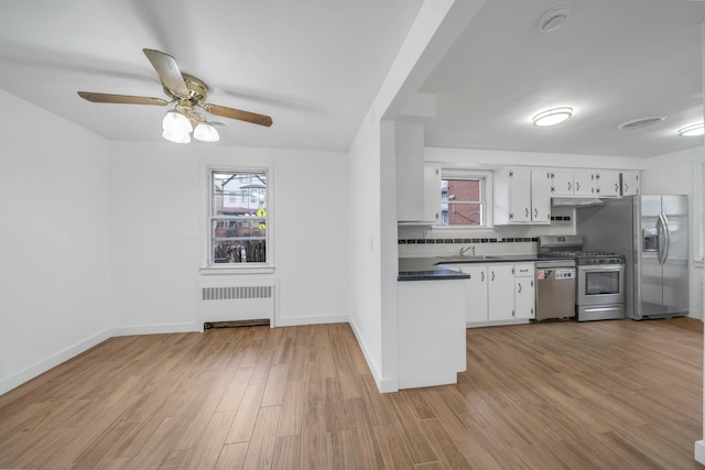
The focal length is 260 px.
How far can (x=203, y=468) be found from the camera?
1.42m

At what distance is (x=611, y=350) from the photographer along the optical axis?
2.77 m

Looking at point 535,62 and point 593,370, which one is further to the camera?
point 593,370

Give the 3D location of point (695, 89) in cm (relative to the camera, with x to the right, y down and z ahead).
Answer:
(291, -123, 219)

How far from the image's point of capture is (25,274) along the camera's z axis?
229 centimetres

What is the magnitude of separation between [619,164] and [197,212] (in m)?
6.52

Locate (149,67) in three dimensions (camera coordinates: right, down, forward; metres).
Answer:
(-1.43, -1.18, 1.82)

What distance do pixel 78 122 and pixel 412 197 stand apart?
3601 millimetres

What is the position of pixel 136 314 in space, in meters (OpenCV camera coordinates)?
(-2.78, 1.02, 3.32)

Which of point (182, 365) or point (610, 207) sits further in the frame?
point (610, 207)

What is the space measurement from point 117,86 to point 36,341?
95.0 inches

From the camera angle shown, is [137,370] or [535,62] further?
[137,370]

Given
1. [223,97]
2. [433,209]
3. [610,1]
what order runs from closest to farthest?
[610,1] < [223,97] < [433,209]

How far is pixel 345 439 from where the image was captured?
5.27 ft

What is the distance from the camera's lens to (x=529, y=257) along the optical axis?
13.1 feet

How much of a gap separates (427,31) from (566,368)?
9.95ft

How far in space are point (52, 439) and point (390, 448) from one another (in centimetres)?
213

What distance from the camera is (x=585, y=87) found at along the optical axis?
2.13 metres

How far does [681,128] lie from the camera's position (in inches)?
119

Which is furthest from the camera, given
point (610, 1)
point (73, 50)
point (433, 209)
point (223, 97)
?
point (433, 209)

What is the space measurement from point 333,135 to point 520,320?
361cm

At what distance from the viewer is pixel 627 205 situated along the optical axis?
3.82 meters

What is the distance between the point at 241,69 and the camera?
185cm
